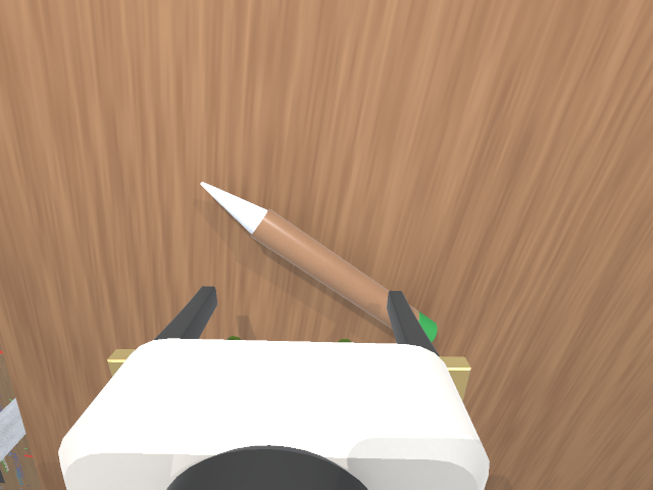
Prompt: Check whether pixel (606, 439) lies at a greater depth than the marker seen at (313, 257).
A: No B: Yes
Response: B

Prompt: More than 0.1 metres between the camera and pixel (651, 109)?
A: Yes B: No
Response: A

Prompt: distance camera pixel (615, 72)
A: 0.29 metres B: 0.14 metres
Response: B

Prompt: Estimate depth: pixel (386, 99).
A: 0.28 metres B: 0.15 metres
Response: B

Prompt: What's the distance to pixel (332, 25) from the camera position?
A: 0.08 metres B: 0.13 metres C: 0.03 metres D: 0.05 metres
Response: B

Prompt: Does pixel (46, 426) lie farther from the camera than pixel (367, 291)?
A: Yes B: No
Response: A

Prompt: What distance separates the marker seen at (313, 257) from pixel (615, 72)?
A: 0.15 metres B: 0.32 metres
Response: A

